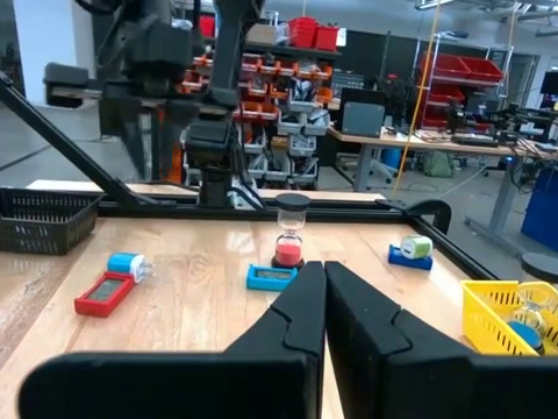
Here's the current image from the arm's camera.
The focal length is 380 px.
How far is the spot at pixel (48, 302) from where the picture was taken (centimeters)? It's roughly 40.5 centimeters from the lens.
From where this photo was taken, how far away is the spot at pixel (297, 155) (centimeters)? 216.8 centimeters from the camera.
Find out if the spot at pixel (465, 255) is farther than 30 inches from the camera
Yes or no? No.
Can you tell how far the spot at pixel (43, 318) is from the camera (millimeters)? Estimated at 380 millimeters.
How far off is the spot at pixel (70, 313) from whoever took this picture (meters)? Maybe 0.391 meters.
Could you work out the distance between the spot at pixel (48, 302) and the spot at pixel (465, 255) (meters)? That's roughly 0.552 meters.
